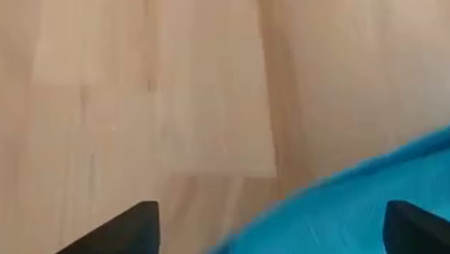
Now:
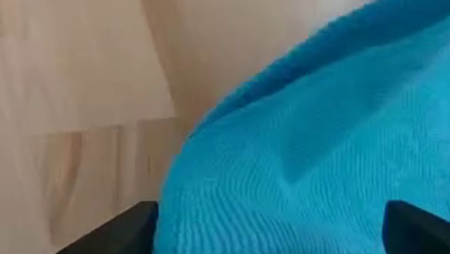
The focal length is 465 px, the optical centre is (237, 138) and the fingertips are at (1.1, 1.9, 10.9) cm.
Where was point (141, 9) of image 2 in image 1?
[265, 83]
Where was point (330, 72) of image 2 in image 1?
[416, 164]
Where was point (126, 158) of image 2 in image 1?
[226, 207]
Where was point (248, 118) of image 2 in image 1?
[333, 193]
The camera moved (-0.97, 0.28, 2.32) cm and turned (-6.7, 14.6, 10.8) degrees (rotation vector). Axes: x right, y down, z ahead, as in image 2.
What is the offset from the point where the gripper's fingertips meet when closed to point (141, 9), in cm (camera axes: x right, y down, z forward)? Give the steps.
In image 1: (265, 83)
Lens distortion: small
Corrected for the turn = (265, 83) rotated by (6.7, -14.6, -10.8) degrees = (128, 32)
Disparity in y = 32 - 9 = 23 px
Pixels from centre = 32 - 138 = -106 px
Depth = (focal length · move down - pixels from centre · move ahead) / disparity = (465 · 0.28 - (-106) · 2.32) / 23 = (130.2 - (-245.92)) / 23 = 376.12 / 23 = 16.4 cm
Right of the camera = (x - centre x) · depth / focal length = (141 - 237) · 16.4 / 465 = -3.4 cm
Down from the camera = (y - centre y) · depth / focal length = (9 - 138) · 16.4 / 465 = -4.5 cm
From the fingertips = (right, down, depth) - fingertips = (-3.4, -4.5, 16.4) - (1.1, 1.9, 10.9) = (-4.5, -6.4, 5.5) cm
Between the fingers? no
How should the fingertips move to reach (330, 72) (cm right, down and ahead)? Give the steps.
In image 1: (416, 164)
Lens distortion: small
Corrected for the turn = (416, 164) rotated by (6.7, -14.6, -10.8) degrees = (287, 88)
Disparity in x = 287 - 330 = -43 px
Pixels from centre = 287 - 237 = 50 px
Depth = (focal length · move right - pixels from centre · move ahead) / disparity = (465 · (-0.97) - 50 · 2.32) / (-43) = (-451.05 - 116) / (-43) = -567.05 / (-43) = 13.2 cm
Right of the camera = (x - centre x) · depth / focal length = (330 - 237) · 13.2 / 465 = 2.6 cm
Down from the camera = (y - centre y) · depth / focal length = (72 - 138) · 13.2 / 465 = -1.9 cm
From the fingertips = (right, down, depth) - fingertips = (2.6, -1.9, 13.2) - (1.1, 1.9, 10.9) = (1.5, -3.8, 2.3) cm
Between the fingers? no
